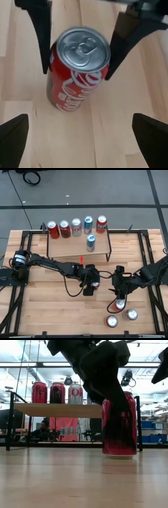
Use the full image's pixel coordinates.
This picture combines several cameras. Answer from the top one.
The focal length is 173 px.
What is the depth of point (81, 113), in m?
0.271
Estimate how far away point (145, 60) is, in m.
0.331
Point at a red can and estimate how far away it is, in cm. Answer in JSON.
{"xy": [78, 68], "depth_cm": 15.9}
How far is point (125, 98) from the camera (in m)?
0.293
